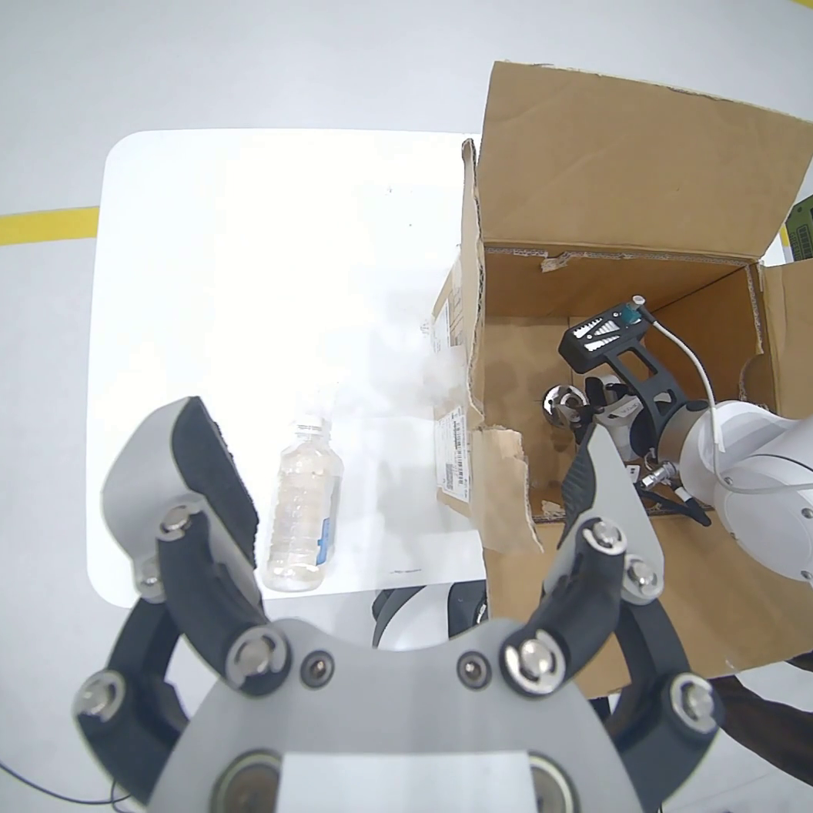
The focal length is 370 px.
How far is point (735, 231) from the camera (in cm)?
29.2
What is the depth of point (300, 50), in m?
1.113
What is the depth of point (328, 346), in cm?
42.4
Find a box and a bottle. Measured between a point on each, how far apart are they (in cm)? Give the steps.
Box: at (602, 190), depth: about 26.8 cm
Bottle: at (308, 490), depth: about 40.1 cm
Difference in the image plane: about 35.7 cm
Depth difference = 40.1 - 26.8 = 13.3 cm
Distance = sqrt(difference in the image plane^2 + depth difference^2) = sqrt(35.7^2 + 13.3^2) = 38.1 cm
